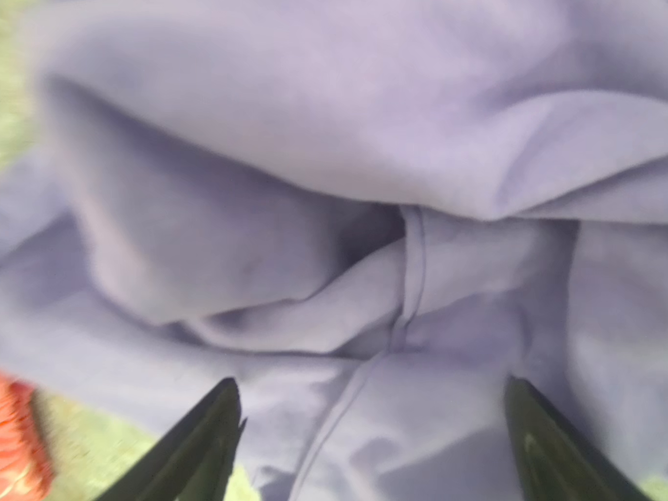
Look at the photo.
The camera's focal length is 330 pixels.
Prompt: What three-part shift, in the hand's frame, reaches the cloth at (608, 169)? Use a full sentence.
Response: The arm brings its fingertips to the cloth at (608, 169) by translating the gripper 0.051 meters right, 0.063 meters up and 0.004 meters forward.

